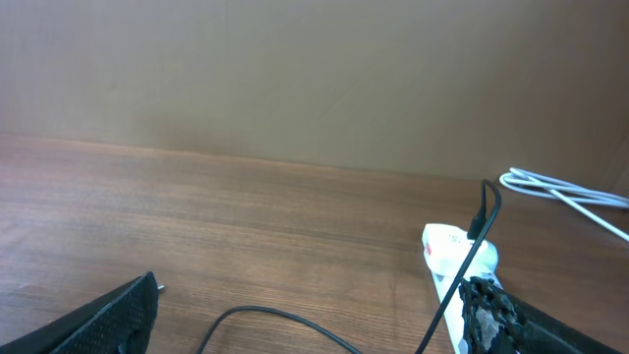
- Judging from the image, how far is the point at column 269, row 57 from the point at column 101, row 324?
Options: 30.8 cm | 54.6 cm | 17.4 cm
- 54.6 cm
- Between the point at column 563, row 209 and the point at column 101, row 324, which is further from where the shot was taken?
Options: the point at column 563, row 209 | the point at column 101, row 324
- the point at column 563, row 209
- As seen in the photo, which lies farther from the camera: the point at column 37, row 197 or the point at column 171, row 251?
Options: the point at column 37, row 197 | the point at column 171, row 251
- the point at column 37, row 197
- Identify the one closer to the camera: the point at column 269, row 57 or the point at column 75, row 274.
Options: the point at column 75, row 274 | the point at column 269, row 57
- the point at column 75, row 274
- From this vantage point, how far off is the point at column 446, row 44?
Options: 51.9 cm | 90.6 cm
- 51.9 cm
